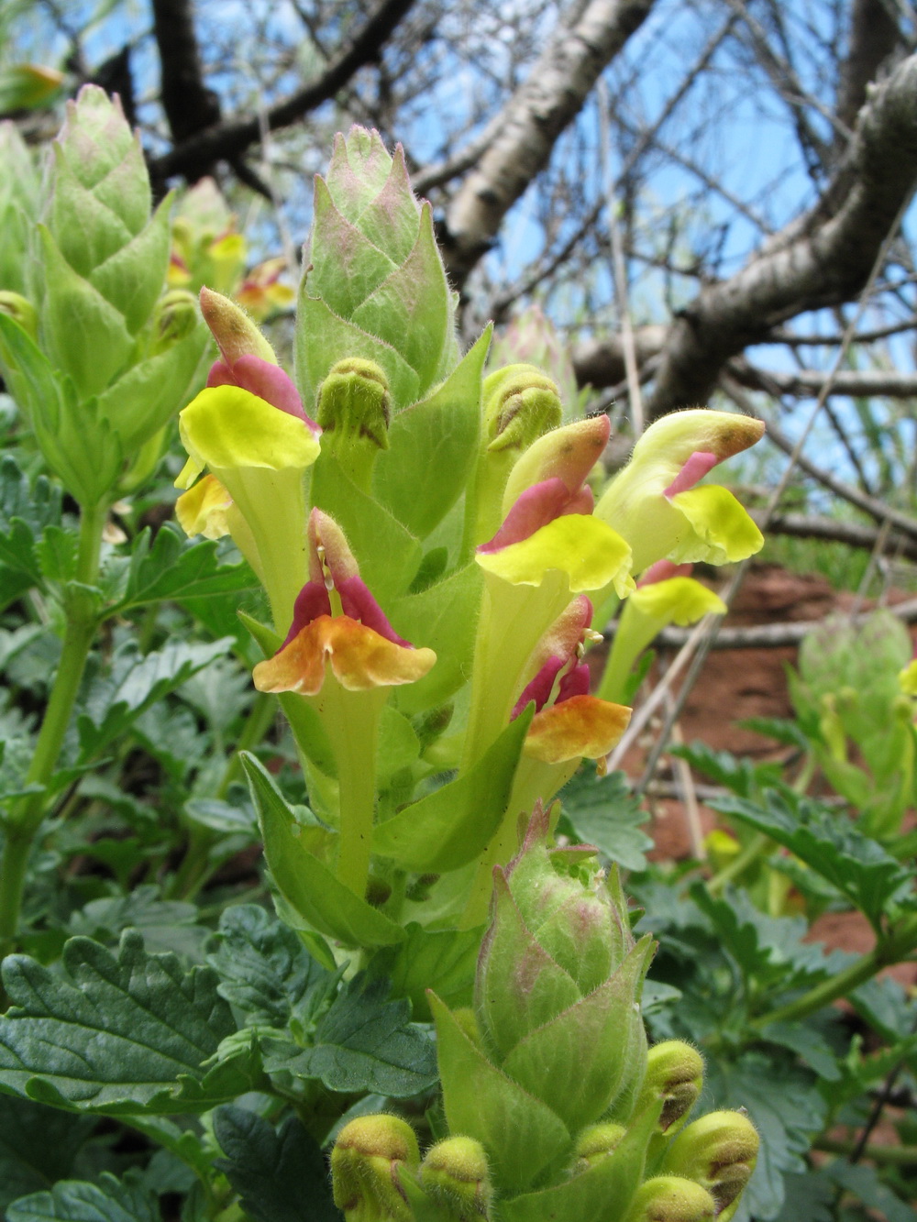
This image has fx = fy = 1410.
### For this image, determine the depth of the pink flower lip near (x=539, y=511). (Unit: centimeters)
10.4cm

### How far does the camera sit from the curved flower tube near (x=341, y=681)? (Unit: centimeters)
9.7cm

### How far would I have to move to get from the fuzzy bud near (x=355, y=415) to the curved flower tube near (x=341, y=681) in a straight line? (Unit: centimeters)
2.1cm

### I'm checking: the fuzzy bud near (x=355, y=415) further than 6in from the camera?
No

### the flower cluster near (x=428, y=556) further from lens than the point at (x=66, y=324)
No

